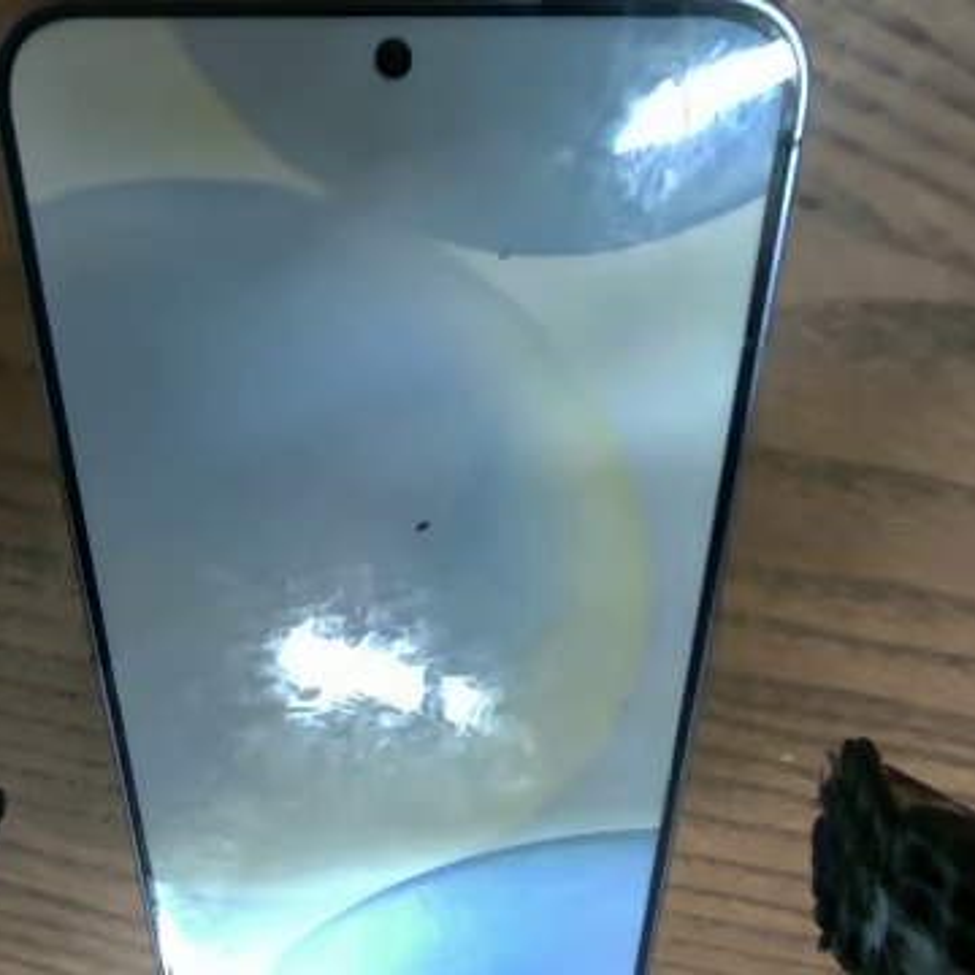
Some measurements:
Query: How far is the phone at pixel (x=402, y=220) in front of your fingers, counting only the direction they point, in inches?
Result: In the gripper's forward direction, the gap from the tips to the phone at pixel (x=402, y=220) measures 0.7 in.
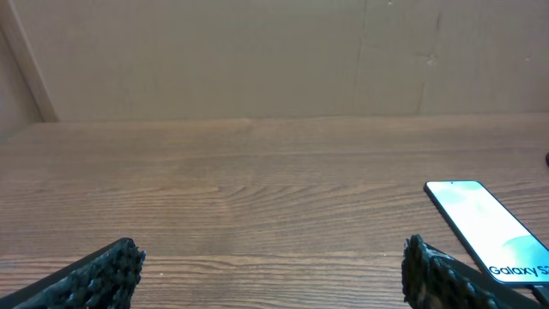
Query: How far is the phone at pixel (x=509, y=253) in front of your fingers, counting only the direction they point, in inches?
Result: In the gripper's forward direction, the gap from the tips to the phone at pixel (x=509, y=253) measures 5.4 in.
